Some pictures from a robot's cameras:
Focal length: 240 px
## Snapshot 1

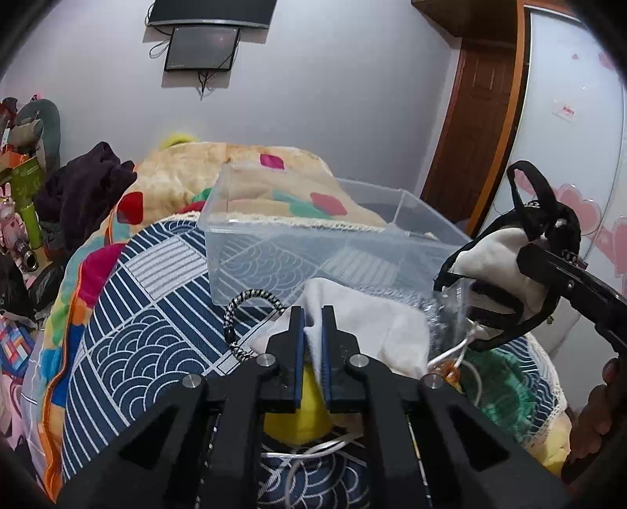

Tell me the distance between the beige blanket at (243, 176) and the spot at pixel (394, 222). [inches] around 8.9 inches
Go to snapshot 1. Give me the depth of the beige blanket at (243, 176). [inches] around 10.7 inches
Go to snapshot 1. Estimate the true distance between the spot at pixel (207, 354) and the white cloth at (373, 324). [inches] around 4.3 inches
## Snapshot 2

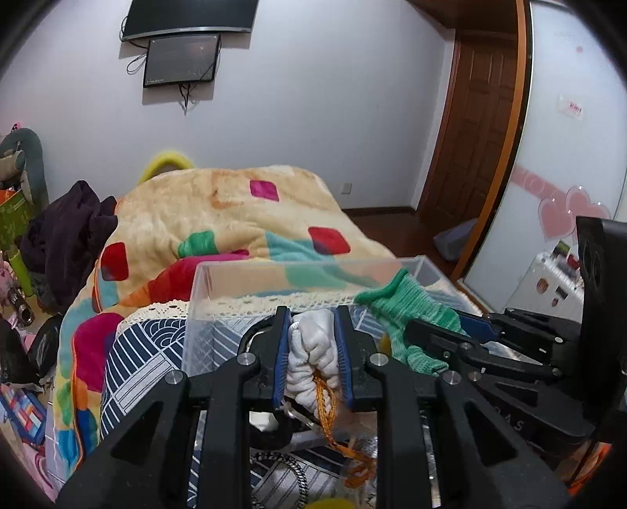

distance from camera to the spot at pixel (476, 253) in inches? around 45.5 inches
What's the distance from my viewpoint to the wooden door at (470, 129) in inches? around 57.8 inches
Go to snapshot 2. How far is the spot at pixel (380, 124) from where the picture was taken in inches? around 63.1 inches
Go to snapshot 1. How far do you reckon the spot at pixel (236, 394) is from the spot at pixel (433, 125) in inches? around 98.1 inches
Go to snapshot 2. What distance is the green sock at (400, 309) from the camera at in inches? around 6.2 inches
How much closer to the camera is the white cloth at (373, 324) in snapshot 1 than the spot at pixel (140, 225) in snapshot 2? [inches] 13.5 inches
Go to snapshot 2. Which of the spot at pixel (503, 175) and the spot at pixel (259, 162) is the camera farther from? the spot at pixel (259, 162)
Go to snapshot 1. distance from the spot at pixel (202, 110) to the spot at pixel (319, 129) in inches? around 31.3 inches
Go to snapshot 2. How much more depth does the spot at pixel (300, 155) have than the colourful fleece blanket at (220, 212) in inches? around 36.9 inches
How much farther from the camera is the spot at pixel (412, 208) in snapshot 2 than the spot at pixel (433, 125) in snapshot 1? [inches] 16.2 inches
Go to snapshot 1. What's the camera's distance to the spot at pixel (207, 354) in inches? around 5.5 inches
